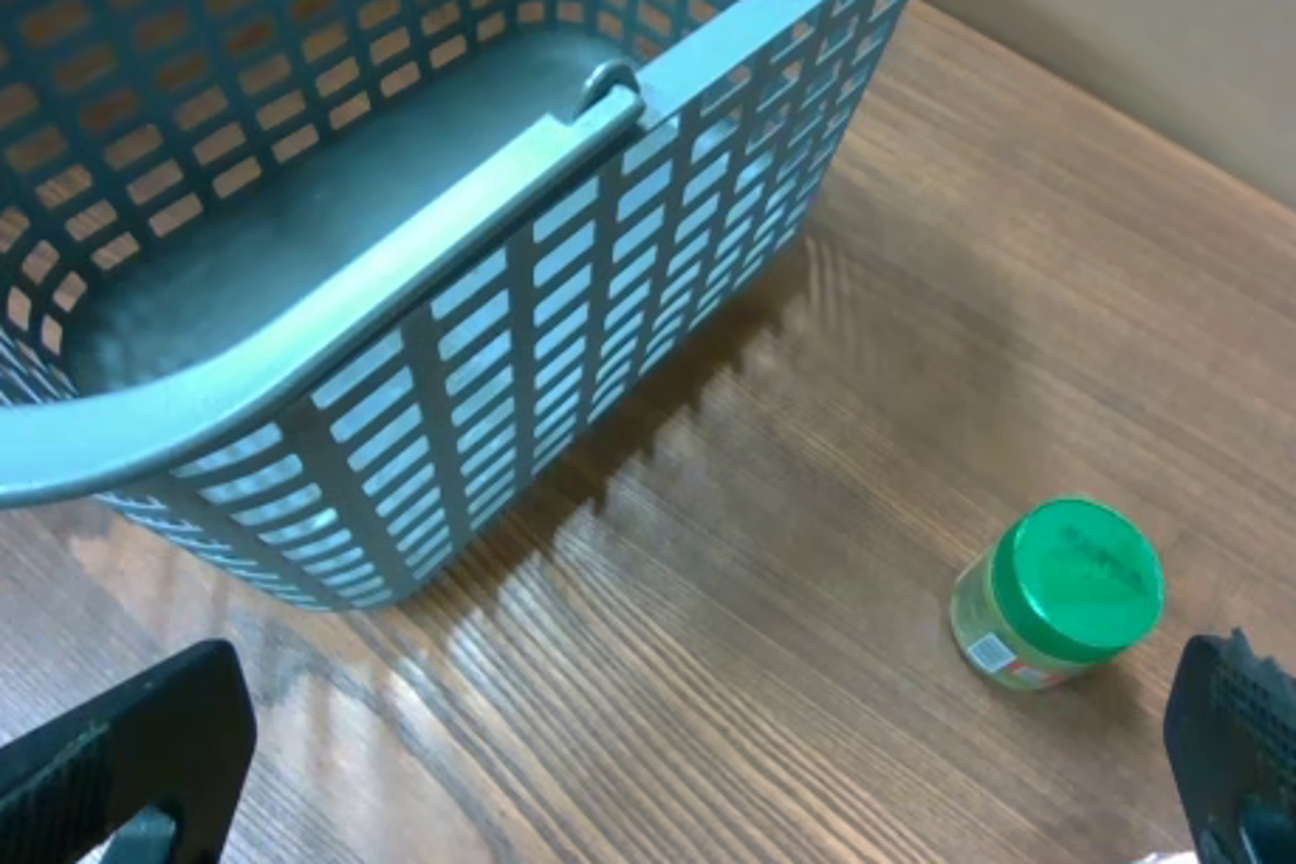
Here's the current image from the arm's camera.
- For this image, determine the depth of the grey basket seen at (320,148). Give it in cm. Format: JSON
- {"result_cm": 53.0}
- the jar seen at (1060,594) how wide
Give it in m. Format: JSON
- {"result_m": 0.062}
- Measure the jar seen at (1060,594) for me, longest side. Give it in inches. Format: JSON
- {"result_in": 3.8}
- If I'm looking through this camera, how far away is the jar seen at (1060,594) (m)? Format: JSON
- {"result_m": 0.375}
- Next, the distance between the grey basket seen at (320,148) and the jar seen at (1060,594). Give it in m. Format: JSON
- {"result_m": 0.458}
